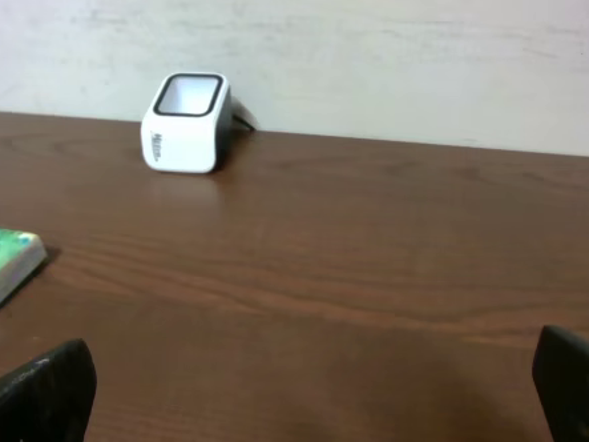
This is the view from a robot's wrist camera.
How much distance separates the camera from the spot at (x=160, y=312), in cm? 33
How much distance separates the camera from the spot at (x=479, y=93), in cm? 53
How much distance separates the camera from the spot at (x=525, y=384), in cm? 27
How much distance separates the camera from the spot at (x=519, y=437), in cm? 24
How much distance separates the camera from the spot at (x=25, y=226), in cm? 42
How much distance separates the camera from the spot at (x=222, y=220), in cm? 43
